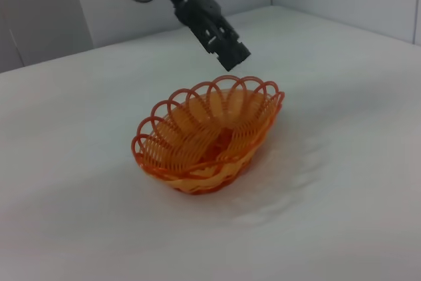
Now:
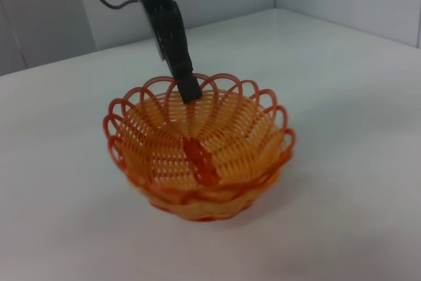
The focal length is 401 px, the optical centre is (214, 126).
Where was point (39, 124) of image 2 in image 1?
[36, 122]
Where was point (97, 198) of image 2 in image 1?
[94, 195]
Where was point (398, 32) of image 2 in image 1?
[394, 29]
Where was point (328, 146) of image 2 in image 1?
[325, 142]
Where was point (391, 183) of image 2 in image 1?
[387, 178]
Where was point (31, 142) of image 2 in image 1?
[28, 140]
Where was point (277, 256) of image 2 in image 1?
[273, 251]
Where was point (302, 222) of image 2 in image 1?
[298, 217]
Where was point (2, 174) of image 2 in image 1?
[0, 171]
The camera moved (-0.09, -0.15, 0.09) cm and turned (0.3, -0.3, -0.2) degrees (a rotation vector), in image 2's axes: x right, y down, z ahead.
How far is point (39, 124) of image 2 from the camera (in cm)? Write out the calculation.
Match in image 1: (36, 122)
Lens distortion: small
Without the rotation = (36, 122) rotated by (-0.3, 0.3, 0.2) degrees = (39, 123)
Disparity in y = 123 - 124 = -1 px, too small to triangulate
Depth by eye ≈ 52.2 cm
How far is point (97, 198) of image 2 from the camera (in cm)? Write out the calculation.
Match in image 1: (94, 195)
Lens distortion: small
Without the rotation = (94, 195) rotated by (-0.3, 0.3, 0.2) degrees = (96, 197)
Disparity in x = 96 - 97 = -1 px, too small to triangulate
Depth by eye ≈ 36.1 cm
